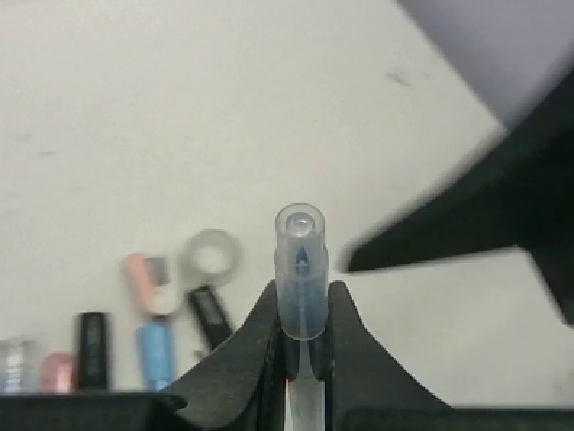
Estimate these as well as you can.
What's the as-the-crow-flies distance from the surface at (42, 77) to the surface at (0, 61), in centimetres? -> 4.3 cm
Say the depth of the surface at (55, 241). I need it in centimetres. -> 51.6 cm
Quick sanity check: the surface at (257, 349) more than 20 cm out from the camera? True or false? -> False
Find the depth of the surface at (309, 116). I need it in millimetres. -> 666 mm
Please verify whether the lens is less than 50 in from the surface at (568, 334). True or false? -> True
